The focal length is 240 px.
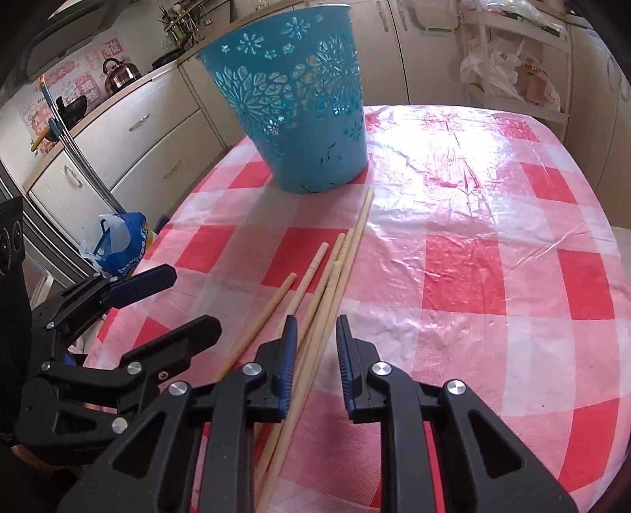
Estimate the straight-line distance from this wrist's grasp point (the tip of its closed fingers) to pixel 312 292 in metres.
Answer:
0.035

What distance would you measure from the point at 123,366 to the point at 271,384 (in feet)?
0.219

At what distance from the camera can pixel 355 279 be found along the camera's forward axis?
154mm

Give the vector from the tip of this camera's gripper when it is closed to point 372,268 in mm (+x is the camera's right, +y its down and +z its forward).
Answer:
(35, -34, 27)

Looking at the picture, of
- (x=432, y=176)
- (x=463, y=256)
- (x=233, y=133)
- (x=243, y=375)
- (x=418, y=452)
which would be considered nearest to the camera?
(x=418, y=452)

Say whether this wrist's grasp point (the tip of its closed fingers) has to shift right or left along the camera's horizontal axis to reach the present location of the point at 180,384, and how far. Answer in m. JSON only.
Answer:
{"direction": "left", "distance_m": 0.048}

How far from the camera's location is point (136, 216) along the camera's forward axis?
1.924ft

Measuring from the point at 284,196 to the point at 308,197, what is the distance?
0.027m

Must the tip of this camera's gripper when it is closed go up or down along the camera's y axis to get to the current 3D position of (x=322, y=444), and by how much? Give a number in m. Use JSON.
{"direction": "down", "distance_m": 0.056}

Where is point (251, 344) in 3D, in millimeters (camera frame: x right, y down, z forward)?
(-42, 52, 147)

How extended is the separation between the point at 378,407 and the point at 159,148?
1373 millimetres

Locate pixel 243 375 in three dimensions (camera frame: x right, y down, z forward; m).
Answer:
(-0.025, 0.038, 0.075)

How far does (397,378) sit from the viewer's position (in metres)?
0.074

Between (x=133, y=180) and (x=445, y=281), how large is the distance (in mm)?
1271

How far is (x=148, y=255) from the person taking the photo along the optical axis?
24.4cm

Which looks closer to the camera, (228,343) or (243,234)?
(228,343)

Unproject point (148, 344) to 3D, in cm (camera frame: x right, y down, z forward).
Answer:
(-7.5, 3.6, 8.5)

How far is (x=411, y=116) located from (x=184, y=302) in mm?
344

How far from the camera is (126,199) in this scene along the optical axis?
85.5 cm

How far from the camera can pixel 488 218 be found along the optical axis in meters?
0.148

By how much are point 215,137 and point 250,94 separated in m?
1.455

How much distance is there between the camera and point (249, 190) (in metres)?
0.255

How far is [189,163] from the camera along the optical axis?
115.6cm

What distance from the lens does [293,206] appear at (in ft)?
0.710

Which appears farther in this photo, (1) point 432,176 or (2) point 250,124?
(1) point 432,176

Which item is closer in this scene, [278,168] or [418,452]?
[418,452]

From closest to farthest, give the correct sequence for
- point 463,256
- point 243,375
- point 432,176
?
1. point 243,375
2. point 463,256
3. point 432,176
